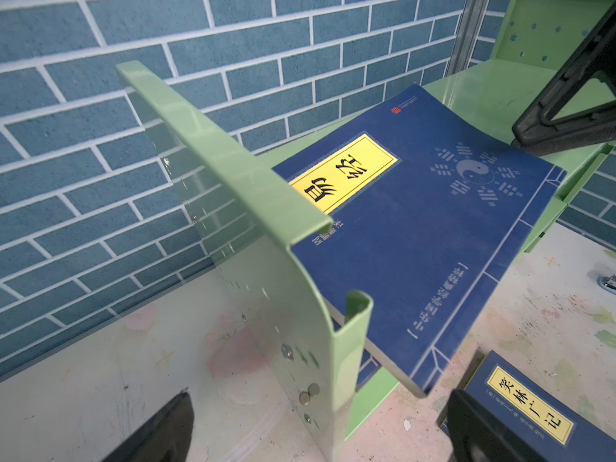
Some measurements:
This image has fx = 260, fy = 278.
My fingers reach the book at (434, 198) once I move 67 mm right, 48 mm up and 79 mm forward.
